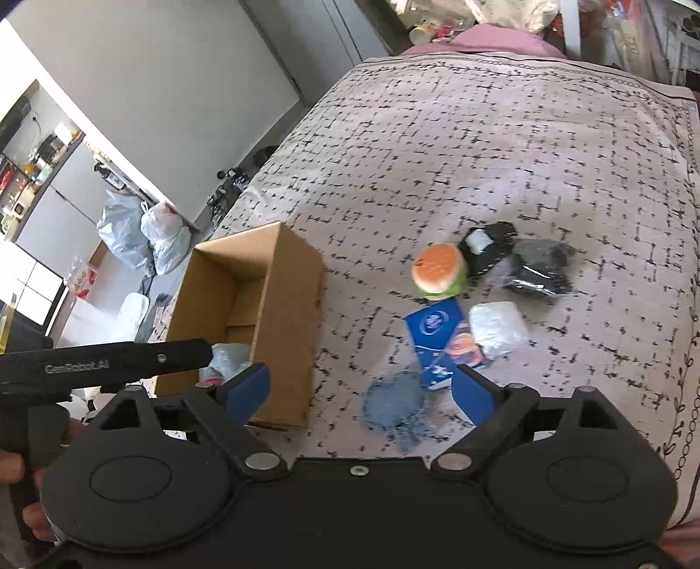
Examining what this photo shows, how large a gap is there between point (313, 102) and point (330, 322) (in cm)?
166.5

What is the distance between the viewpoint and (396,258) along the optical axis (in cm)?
36.1

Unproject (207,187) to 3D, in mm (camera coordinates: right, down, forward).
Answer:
(-727, -481, 1393)

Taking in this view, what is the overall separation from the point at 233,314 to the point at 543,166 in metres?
0.444

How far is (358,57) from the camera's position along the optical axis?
3.958 feet

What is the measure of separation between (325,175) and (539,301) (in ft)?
1.208

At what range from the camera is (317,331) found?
36.7 cm

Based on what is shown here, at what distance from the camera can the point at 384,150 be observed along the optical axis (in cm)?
46.8

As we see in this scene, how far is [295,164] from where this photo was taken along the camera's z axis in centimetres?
54.0

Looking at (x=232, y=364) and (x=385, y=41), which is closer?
(x=232, y=364)

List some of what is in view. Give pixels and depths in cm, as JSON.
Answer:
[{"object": "open cardboard box", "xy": [289, 307], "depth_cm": 31.1}, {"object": "white pack", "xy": [497, 328], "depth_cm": 24.9}, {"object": "blue packet", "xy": [442, 337], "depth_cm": 27.3}, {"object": "fluffy grey-blue plush", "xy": [396, 403], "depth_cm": 27.0}, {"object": "burger-shaped squishy", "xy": [440, 272], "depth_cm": 29.2}]

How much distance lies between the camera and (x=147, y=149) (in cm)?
108.3

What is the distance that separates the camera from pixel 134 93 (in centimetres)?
91.9

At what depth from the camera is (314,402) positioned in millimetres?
322

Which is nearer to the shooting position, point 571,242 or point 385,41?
point 571,242

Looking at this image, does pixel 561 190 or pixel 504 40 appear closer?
pixel 561 190

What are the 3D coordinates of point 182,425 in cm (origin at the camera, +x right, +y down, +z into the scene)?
(-4.9, 3.8, 7.5)

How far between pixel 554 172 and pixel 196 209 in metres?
1.483
